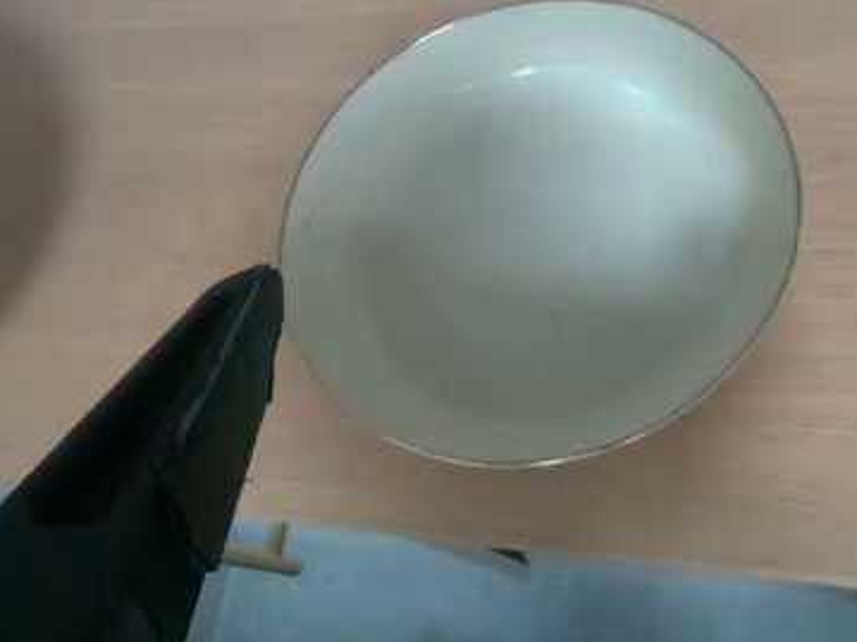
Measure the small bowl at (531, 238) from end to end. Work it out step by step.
Real size ~ 15.7 cm
Opposite edges: (321, 378), (760, 86)
Apparent size = sqrt((760 - 321)**2 + (378 - 86)**2) = 527 px
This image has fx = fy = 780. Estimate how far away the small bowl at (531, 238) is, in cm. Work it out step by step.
Depth = focal length * real size / apparent size = 780 * 15.7 / 527 = 23.2 cm
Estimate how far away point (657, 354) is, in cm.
22.3
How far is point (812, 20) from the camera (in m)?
0.26
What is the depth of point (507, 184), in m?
0.26
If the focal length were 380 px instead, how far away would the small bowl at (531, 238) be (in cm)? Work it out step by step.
Depth = focal length * real size / apparent size = 380 * 15.7 / 527 = 11.3 cm
